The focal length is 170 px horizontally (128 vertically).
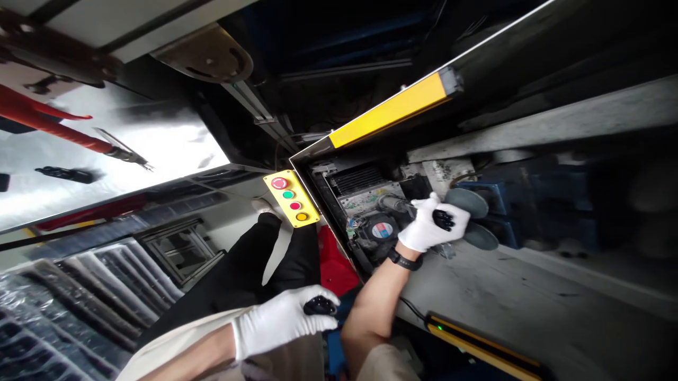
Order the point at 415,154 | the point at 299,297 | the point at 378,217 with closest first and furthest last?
the point at 299,297 → the point at 378,217 → the point at 415,154

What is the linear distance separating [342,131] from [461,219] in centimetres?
26.6

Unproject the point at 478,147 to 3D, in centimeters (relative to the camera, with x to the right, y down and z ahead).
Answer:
(29.9, -12.5, 34.8)

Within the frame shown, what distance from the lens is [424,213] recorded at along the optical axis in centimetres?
28.9

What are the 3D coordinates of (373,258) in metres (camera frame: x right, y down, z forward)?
(0.140, 0.331, 0.624)

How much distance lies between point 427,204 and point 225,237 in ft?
4.62

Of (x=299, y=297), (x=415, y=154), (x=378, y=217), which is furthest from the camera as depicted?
(x=415, y=154)

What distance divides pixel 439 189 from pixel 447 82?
1.528 ft

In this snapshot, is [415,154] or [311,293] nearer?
[311,293]

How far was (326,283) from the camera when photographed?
34.39 inches

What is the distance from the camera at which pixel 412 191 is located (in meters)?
0.60

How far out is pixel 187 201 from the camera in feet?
2.93

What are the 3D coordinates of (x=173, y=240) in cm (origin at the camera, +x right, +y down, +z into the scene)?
(-123.4, 48.7, 125.2)

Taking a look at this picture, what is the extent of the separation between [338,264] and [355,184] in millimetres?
636

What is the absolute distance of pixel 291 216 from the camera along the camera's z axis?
1.368 ft

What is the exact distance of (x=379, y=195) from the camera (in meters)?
0.50

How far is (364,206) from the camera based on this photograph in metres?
0.50

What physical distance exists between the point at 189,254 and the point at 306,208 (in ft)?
4.71

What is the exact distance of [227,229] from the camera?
3.965 ft

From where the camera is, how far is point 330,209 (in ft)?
1.76

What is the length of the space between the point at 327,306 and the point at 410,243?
0.656ft
